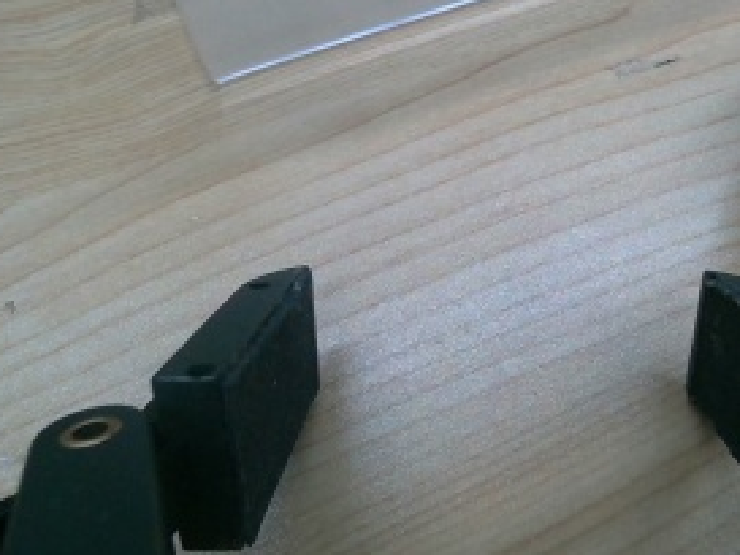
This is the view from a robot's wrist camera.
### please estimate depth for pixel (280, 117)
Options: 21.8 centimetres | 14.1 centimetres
14.1 centimetres

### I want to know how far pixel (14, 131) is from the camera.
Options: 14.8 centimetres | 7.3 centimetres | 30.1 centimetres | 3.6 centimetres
14.8 centimetres

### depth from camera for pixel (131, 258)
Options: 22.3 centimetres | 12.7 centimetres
12.7 centimetres

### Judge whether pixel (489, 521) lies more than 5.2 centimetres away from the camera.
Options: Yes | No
Yes

